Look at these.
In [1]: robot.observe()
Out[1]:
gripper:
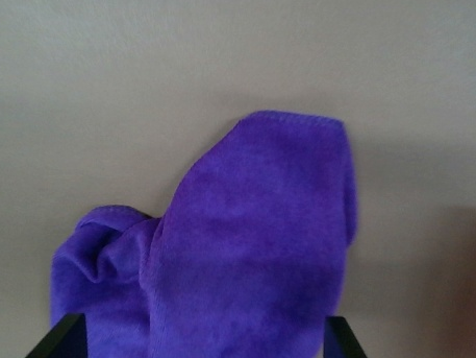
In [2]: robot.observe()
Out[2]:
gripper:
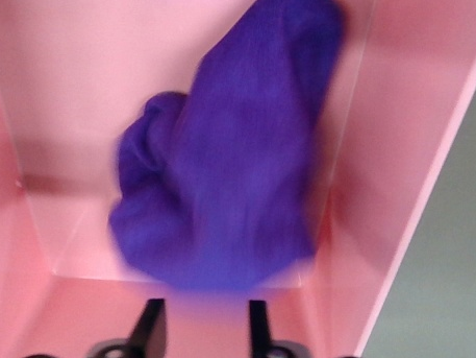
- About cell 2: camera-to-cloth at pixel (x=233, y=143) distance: 20.6 centimetres
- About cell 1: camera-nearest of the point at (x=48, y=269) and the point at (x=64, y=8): the point at (x=64, y=8)
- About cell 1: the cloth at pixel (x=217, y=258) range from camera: 23.9 centimetres
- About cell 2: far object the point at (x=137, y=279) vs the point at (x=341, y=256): the point at (x=137, y=279)
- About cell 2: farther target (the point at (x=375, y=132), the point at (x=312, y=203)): the point at (x=312, y=203)
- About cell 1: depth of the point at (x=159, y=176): 25.4 centimetres
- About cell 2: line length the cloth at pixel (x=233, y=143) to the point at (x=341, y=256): 11.4 centimetres
